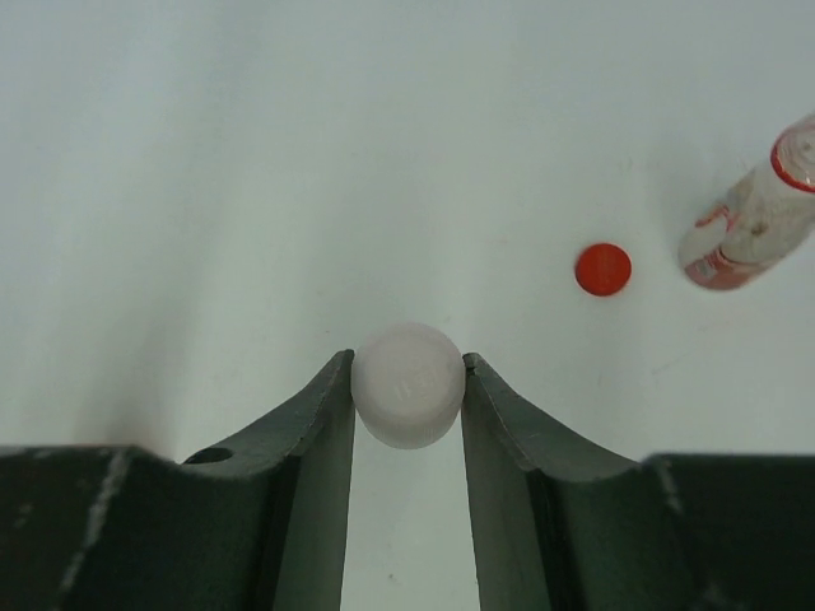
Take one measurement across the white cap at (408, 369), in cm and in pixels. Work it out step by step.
Physical span ≈ 3.5 cm
Endpoints: (408, 323), (408, 448)
Span in pixels = 448 - 323 = 125 px
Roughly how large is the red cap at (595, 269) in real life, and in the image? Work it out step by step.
Physical span ≈ 3.9 cm
Endpoints: (576, 269), (630, 269)
Span in pixels = 630 - 576 = 54 px
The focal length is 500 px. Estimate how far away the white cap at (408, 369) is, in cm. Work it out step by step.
Depth = focal length × physical span / span in pixels = 500 × 3.5 / 125 = 14.0 cm
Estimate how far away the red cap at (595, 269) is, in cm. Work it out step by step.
Depth = focal length × physical span / span in pixels = 500 × 3.9 / 54 = 36.1 cm
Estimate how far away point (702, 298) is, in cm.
36.1
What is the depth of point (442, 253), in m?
0.400
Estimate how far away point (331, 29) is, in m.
0.486
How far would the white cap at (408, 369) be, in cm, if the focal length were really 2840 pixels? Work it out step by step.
Depth = focal length × physical span / span in pixels = 2840 × 3.5 / 125 = 79.5 cm
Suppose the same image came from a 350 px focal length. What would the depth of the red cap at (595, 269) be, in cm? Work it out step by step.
Depth = focal length × physical span / span in pixels = 350 × 3.9 / 54 = 25.3 cm
